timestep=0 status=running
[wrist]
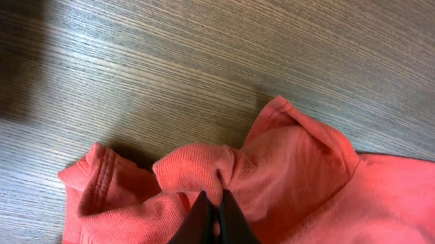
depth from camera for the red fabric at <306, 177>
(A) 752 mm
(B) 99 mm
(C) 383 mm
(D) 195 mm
D
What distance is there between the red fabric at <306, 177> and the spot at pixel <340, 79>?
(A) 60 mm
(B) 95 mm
B
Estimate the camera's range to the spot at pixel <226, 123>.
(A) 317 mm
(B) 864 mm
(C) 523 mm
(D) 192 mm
D
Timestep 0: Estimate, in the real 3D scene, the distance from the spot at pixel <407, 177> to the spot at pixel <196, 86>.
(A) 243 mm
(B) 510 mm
A
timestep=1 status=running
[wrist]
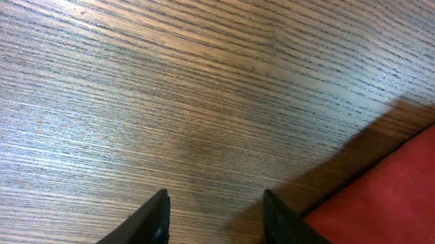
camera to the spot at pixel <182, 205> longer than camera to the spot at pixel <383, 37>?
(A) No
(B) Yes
B
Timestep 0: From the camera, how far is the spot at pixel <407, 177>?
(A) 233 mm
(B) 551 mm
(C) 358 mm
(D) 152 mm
A
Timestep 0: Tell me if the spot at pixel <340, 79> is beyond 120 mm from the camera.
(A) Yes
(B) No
A
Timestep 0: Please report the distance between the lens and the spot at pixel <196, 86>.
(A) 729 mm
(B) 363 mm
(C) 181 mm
C
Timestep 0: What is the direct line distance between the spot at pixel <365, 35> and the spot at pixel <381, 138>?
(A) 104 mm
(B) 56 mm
A
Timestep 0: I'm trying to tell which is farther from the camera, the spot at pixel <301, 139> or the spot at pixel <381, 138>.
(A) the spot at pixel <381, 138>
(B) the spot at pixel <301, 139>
A
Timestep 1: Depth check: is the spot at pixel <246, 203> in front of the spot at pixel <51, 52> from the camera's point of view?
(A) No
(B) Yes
A
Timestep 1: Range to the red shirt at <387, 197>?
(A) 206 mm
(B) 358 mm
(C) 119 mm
C
